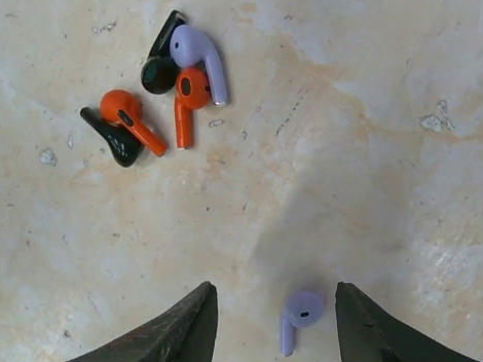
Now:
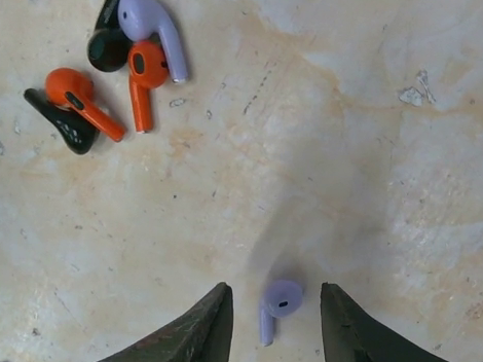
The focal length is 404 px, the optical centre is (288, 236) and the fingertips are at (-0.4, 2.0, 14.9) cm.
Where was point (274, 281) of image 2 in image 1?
[297, 292]
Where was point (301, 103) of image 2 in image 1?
[329, 126]
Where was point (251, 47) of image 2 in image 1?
[286, 76]
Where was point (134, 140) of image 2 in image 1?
[174, 156]
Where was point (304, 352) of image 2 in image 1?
out of view
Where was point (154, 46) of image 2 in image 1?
[200, 72]
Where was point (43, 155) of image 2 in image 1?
[91, 167]
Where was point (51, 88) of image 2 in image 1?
[106, 107]
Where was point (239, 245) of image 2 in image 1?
[265, 257]
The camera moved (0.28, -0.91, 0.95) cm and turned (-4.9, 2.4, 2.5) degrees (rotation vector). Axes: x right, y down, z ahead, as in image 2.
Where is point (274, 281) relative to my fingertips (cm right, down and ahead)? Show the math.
Match in image 1: (297, 292)
Lens distortion: small
With the camera's turn undone = (297, 292) rotated by (4.9, -2.4, -2.5) degrees = (282, 257)
Disparity in y = 257 − 281 = -24 px
Pixels from centre = 257 − 236 = 21 px
Depth = (focal length × move down − pixels from centre × move ahead) ÷ disparity = (404 × (-0.91) − 21 × 0.95) ÷ (-24) = (-367.64 − 19.95) ÷ (-24) = -387.59 ÷ (-24) = 16.1 cm
Right of the camera = (x − centre x) × depth ÷ focal length = (274 − 288) × 16.1 ÷ 404 = -0.6 cm
Down from the camera = (y − centre y) × depth ÷ focal length = (281 − 236) × 16.1 ÷ 404 = 1.8 cm
From the fingertips = (right, down, depth) − fingertips = (-0.6, 1.8, 16.1) − (-0.4, 2.0, 14.9) = (-0.2, -0.2, 1.2) cm
Between the fingers? maybe
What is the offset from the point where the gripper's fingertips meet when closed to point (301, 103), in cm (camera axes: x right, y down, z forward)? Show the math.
Match in image 1: (329, 126)
Lens distortion: small
With the camera's turn undone = (329, 126) rotated by (4.9, -2.4, -2.5) degrees = (307, 87)
Disparity in y = 87 − 103 = -16 px
Pixels from centre = 87 − 236 = -149 px
Depth = (focal length × move down − pixels from centre × move ahead) ÷ disparity = (404 × (-0.91) − (-149) × 0.95) ÷ (-16) = (-367.64 − (-141.55)) ÷ (-16) = -226.09 ÷ (-16) = 14.1 cm
Right of the camera = (x − centre x) × depth ÷ focal length = (301 − 288) × 14.1 ÷ 404 = 0.5 cm
Down from the camera = (y − centre y) × depth ÷ focal length = (103 − 236) × 14.1 ÷ 404 = -4.6 cm
From the fingertips = (right, down, depth) − fingertips = (0.5, -4.6, 14.1) − (-0.4, 2.0, 14.9) = (0.9, -6.6, -0.8) cm
Between the fingers? no
